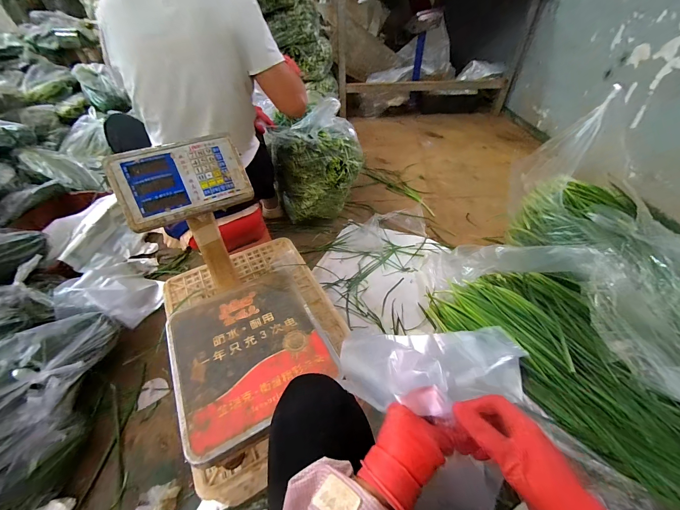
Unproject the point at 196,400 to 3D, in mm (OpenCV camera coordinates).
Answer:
(-261, 264, 521)

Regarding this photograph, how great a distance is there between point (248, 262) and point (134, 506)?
590 mm

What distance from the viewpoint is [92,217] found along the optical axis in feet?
3.504

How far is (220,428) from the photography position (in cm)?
48.5

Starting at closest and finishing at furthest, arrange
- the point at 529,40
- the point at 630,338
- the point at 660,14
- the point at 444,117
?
the point at 630,338 < the point at 660,14 < the point at 529,40 < the point at 444,117

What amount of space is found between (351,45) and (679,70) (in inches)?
63.35

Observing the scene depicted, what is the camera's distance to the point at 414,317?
906 millimetres

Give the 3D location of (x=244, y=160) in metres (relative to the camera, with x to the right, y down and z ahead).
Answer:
(-0.273, -0.270, 0.822)

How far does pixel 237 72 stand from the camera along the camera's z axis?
2.289ft

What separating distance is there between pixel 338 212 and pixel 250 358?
79.3 centimetres

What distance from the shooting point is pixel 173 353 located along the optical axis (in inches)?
22.88

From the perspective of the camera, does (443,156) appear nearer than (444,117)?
Yes

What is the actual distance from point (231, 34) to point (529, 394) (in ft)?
3.087

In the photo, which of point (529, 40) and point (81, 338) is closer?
point (81, 338)

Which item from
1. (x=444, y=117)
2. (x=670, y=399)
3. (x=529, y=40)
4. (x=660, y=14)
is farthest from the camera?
(x=444, y=117)

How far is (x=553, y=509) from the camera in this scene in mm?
246

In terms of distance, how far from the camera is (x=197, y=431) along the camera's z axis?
48.1 centimetres

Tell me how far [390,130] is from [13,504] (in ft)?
6.348

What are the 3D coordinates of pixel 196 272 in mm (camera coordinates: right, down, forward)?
(-429, 52, 859)

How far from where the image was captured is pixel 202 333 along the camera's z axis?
0.606m

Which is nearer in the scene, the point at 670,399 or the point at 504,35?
the point at 670,399

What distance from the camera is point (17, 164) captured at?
1.256m

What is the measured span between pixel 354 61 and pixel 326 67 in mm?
348
